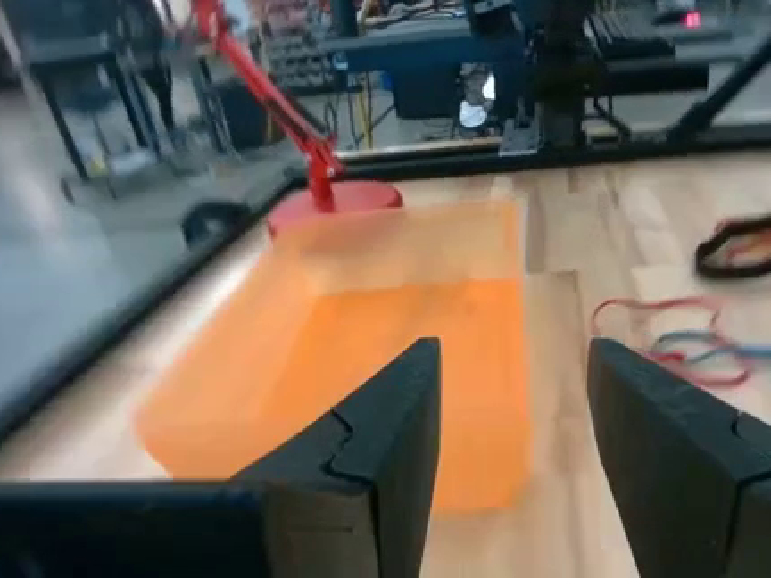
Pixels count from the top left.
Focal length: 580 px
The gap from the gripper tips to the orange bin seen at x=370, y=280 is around 28 cm.
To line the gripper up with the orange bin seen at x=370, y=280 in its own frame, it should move 7 cm to the left and 9 cm down.
